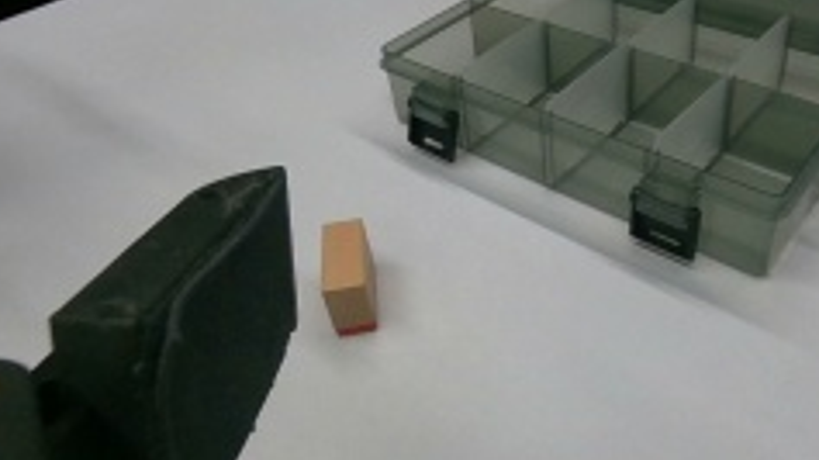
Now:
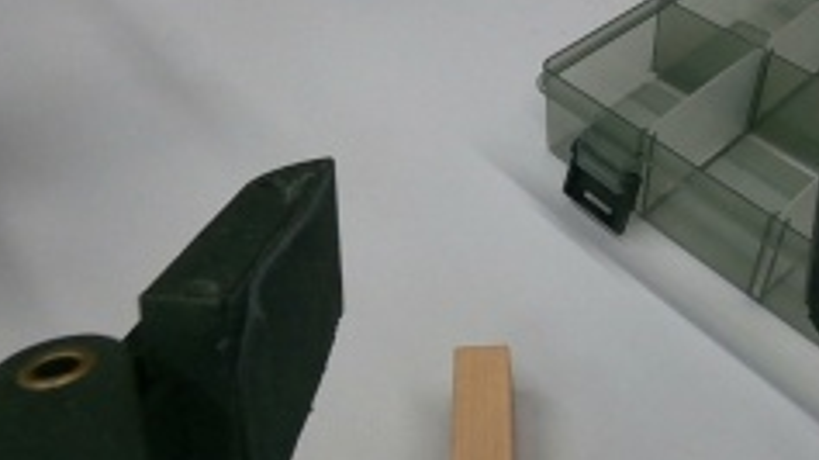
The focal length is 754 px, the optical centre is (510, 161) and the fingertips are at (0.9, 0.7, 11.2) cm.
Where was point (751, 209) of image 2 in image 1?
[528, 111]
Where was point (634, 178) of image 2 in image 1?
[453, 113]
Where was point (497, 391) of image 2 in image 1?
[354, 244]
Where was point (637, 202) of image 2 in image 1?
[461, 135]
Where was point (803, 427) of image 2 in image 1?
[591, 258]
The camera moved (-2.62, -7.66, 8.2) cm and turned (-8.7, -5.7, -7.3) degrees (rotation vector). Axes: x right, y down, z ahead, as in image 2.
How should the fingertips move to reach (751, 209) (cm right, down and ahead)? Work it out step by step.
Same point in image 1: (528, 111)
Lens distortion: small
Corrected for the turn = (528, 111) rotated by (8.7, 5.7, 7.3) degrees = (619, 1)
Shift in y = 1 - 209 = -208 px
Pixels from centre = 1 - 161 = -160 px
Depth = (focal length * move down - pixels from centre * move ahead) / shift = (754 * (-7.66) - (-160) * 8.2) / (-208) = (-5775.64 - (-1312)) / (-208) = -4463.64 / (-208) = 21.5 cm
Right of the camera = (x - centre x) * depth / focal length = (751 - 510) * 21.5 / 754 = 6.9 cm
Down from the camera = (y - centre y) * depth / focal length = (209 - 161) * 21.5 / 754 = 1.4 cm
From the fingertips = (right, down, depth) - fingertips = (6.9, 1.4, 21.5) - (0.9, 0.7, 11.2) = (6.0, 0.7, 10.3) cm
Between the fingers? no
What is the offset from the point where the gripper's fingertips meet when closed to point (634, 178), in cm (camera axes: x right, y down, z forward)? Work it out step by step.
Same point in image 1: (453, 113)
Lens distortion: small
Corrected for the turn = (453, 113) rotated by (8.7, 5.7, 7.3) degrees = (542, -6)
Shift in y = -6 - 178 = -184 px
Pixels from centre = -6 - 161 = -167 px
Depth = (focal length * move down - pixels from centre * move ahead) / shift = (754 * (-7.66) - (-167) * 8.2) / (-184) = (-5775.64 - (-1369.4)) / (-184) = -4406.24 / (-184) = 23.9 cm
Right of the camera = (x - centre x) * depth / focal length = (634 - 510) * 23.9 / 754 = 3.9 cm
Down from the camera = (y - centre y) * depth / focal length = (178 - 161) * 23.9 / 754 = 0.5 cm
From the fingertips = (right, down, depth) - fingertips = (3.9, 0.5, 23.9) - (0.9, 0.7, 11.2) = (3.0, -0.2, 12.7) cm
Between the fingers? no
